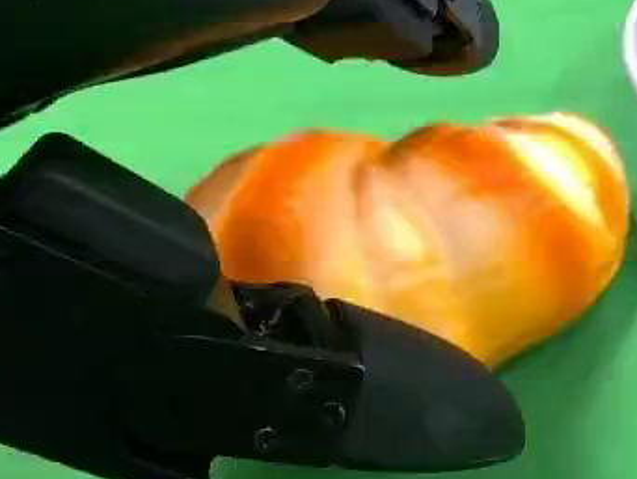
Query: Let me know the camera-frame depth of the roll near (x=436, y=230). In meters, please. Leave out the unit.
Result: 0.134
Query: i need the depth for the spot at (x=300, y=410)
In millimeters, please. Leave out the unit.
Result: 87
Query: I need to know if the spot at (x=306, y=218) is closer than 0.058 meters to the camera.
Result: No
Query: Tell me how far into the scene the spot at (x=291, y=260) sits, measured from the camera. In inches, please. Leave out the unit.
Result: 5.2
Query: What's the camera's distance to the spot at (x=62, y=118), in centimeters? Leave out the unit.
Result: 37.2
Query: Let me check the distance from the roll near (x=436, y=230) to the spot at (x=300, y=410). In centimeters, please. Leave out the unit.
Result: 5.7
